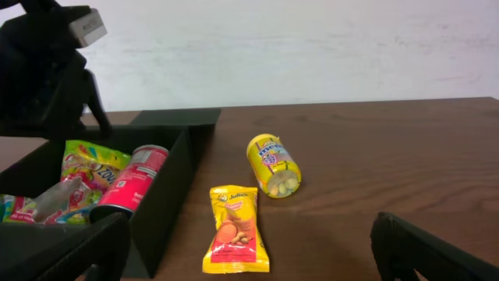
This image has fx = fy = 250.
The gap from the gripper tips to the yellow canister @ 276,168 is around 220 millimeters.
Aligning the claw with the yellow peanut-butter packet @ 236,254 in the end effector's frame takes 11 millimeters to the left and 136 millimeters down.
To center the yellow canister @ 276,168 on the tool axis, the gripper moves 35 millimeters to the right and 91 millimeters down.
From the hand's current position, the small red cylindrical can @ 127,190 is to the left.
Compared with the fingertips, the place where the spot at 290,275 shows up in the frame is lower.
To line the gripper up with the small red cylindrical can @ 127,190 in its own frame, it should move 129 millimeters to the left and 90 millimeters down.
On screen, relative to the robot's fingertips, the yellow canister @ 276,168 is higher.
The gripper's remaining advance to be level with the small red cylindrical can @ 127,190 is 149 millimeters.
